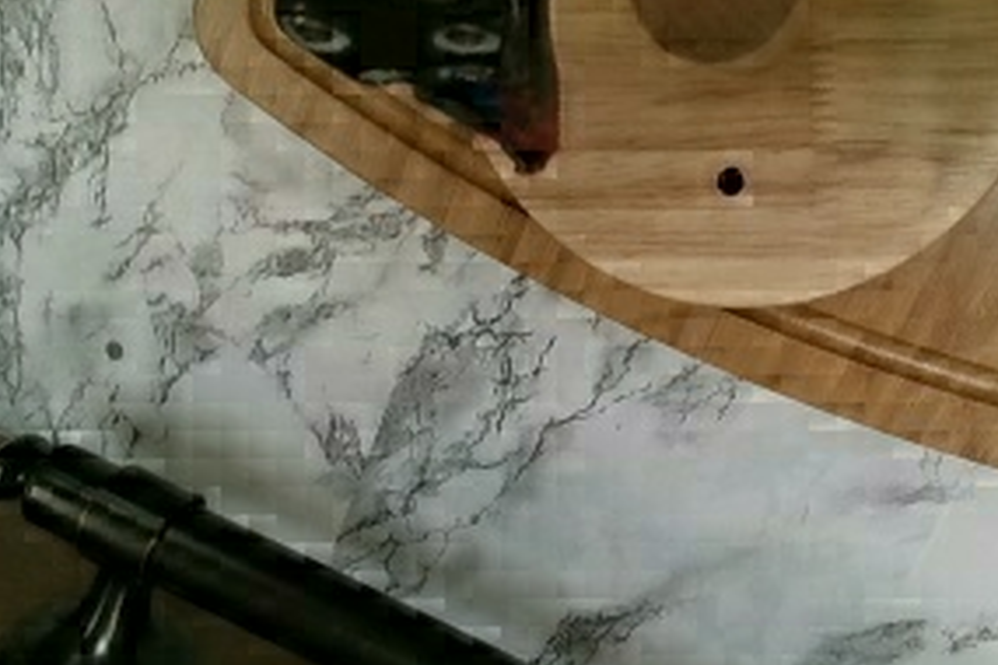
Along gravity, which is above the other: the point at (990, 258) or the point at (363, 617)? the point at (363, 617)
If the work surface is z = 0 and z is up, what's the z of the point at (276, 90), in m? about 0.02 meters
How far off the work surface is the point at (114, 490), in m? about 0.08 meters
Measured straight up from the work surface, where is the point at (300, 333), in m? about 0.00 meters
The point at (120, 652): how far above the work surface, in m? about 0.09 meters
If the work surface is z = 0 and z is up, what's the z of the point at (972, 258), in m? about 0.02 meters
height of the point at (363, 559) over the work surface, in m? about 0.00 meters
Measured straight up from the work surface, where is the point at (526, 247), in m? about 0.02 meters
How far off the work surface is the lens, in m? about 0.30 meters
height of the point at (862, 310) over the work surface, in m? about 0.02 meters
